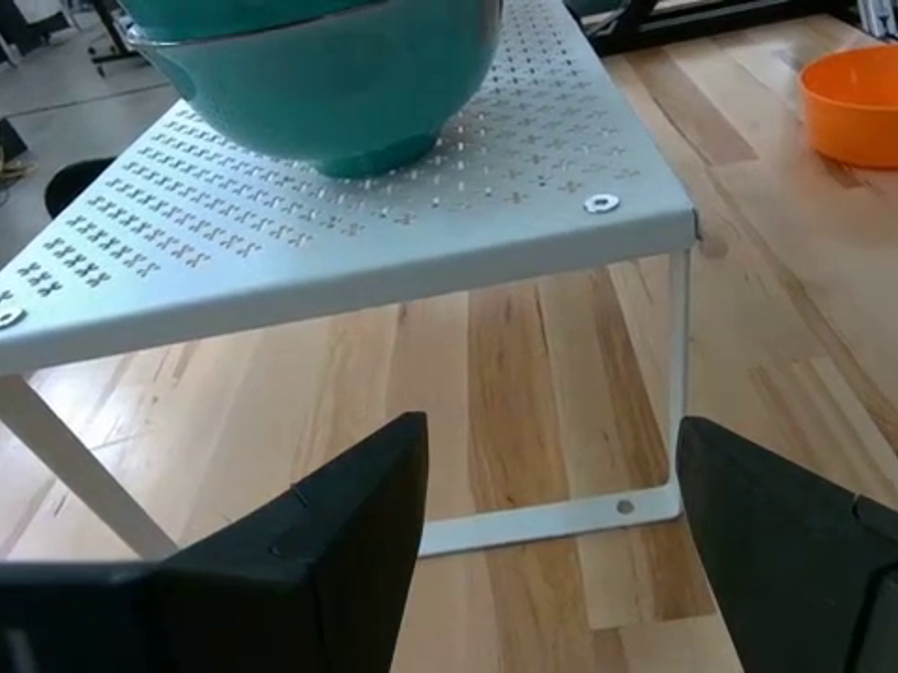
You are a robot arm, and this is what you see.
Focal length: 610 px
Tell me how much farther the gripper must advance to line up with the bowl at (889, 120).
Estimated 30.0 centimeters.
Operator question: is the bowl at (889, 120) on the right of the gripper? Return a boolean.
true
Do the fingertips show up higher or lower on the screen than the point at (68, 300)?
In the frame, the fingertips appear lower than the point at (68, 300).
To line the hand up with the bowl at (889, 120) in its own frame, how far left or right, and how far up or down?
The gripper should go 22.4 centimeters right and 5.8 centimeters up.
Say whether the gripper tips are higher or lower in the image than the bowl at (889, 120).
In the image, the gripper tips appear lower than the bowl at (889, 120).
